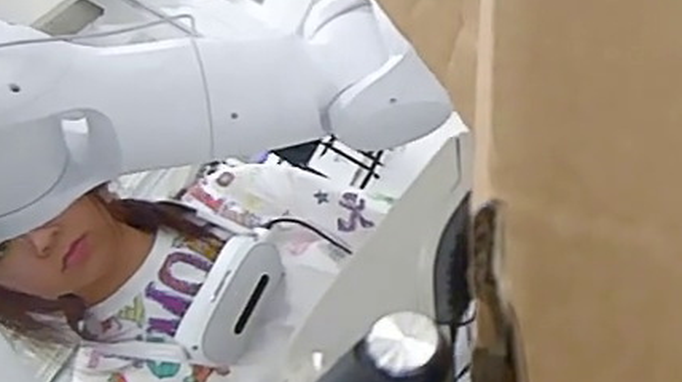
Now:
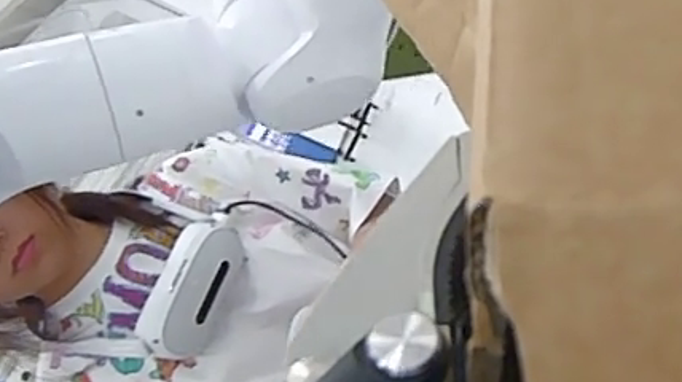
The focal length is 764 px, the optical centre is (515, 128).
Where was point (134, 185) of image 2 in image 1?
[179, 196]
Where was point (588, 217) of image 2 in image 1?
moved
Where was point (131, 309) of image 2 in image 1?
[171, 315]
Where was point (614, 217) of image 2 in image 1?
moved
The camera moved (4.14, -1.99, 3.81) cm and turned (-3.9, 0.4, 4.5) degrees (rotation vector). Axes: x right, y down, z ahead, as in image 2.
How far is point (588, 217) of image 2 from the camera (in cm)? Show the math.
In image 1: it moved, so can't triangulate
Depth ≈ 6.2 cm
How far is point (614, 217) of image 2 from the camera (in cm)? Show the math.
In image 1: it moved, so can't triangulate
Depth ≈ 6.2 cm
